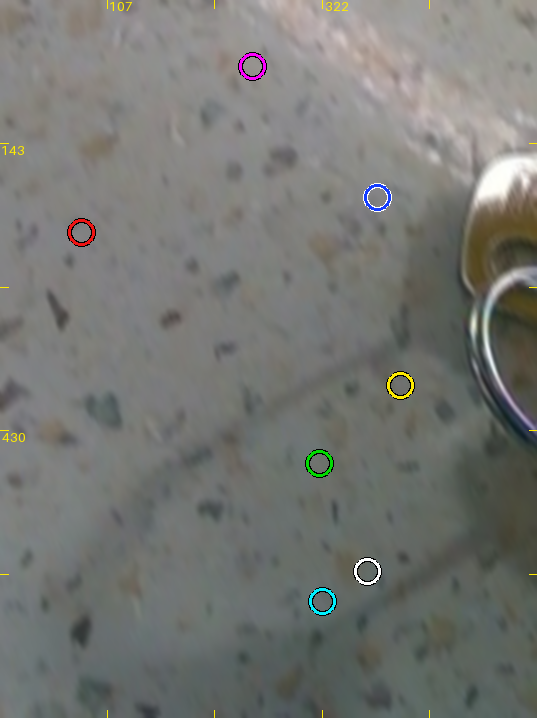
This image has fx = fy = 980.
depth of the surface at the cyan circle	0.099 m.
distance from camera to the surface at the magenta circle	0.112 m.
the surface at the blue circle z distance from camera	0.109 m.
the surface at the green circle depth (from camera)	0.102 m.
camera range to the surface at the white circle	0.100 m.
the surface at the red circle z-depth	0.106 m.
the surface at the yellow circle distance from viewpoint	0.105 m.
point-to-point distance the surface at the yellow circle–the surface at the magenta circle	0.041 m.
